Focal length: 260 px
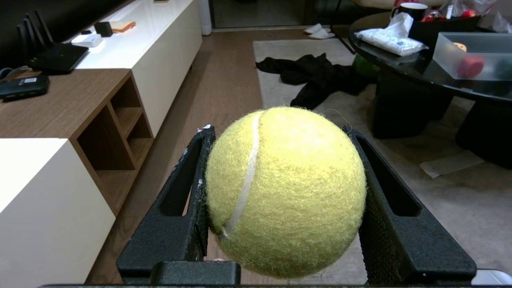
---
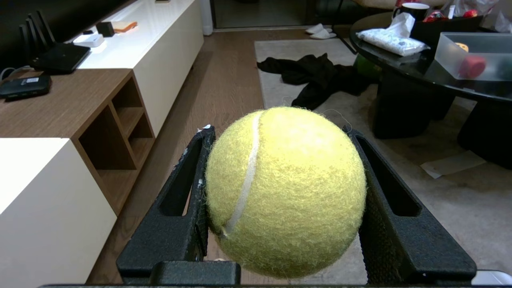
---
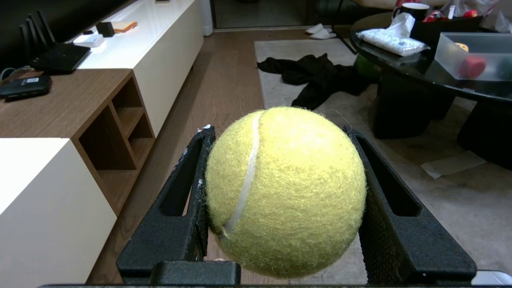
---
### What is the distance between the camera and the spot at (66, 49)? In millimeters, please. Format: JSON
{"answer_mm": 891}

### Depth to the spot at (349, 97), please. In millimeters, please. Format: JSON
{"answer_mm": 1449}

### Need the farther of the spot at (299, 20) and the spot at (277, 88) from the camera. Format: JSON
{"answer": "spot at (299, 20)"}

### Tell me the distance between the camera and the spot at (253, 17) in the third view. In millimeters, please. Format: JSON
{"answer_mm": 2609}

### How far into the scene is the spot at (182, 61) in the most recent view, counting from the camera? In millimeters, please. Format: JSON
{"answer_mm": 1347}

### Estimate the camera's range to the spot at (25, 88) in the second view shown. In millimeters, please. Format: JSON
{"answer_mm": 696}

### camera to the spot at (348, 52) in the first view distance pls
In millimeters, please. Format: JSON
{"answer_mm": 1989}

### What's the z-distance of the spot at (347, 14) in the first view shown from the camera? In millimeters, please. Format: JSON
{"answer_mm": 2406}

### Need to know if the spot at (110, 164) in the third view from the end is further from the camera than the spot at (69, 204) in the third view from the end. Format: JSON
{"answer": true}

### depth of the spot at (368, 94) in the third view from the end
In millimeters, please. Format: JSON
{"answer_mm": 1469}

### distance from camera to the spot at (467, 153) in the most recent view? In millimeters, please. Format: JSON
{"answer_mm": 1073}

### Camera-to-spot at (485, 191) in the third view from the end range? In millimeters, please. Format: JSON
{"answer_mm": 931}

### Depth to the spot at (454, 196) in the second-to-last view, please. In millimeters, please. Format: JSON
{"answer_mm": 915}

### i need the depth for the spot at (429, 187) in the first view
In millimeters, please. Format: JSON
{"answer_mm": 947}

